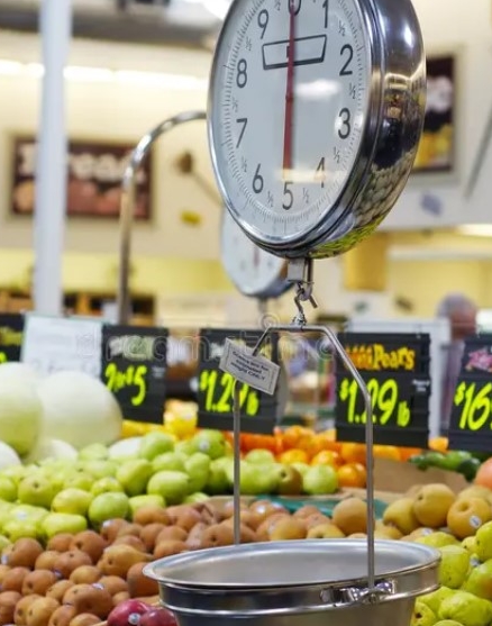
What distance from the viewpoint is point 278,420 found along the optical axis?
3672 millimetres

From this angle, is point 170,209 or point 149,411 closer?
point 149,411

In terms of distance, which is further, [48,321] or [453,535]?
[48,321]

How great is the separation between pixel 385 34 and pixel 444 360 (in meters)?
5.31

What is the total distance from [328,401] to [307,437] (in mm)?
6651

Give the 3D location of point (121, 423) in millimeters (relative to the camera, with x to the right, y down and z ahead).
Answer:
(-337, 299, 4093)

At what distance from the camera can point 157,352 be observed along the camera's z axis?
394 centimetres

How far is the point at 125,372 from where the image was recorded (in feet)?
13.3

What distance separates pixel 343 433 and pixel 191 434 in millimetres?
811

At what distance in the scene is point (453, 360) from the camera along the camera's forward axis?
24.6ft

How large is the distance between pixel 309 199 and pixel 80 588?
1.14 meters

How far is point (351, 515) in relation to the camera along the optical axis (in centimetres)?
279

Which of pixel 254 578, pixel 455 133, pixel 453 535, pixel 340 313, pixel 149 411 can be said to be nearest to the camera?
pixel 254 578

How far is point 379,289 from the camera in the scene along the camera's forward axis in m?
12.4

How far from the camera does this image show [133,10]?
1133cm

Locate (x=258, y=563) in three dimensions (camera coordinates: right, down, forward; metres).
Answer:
(0.02, 0.30, 1.81)

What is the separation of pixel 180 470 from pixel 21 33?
8.76 metres

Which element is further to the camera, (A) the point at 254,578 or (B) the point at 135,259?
(B) the point at 135,259

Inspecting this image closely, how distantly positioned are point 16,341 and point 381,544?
2.93 m

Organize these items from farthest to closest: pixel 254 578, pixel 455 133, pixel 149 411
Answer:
pixel 455 133
pixel 149 411
pixel 254 578

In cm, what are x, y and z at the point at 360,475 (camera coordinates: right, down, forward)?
(28, 39, 365)

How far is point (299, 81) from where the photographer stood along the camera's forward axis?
72.7 inches

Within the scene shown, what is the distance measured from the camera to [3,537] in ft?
10.1
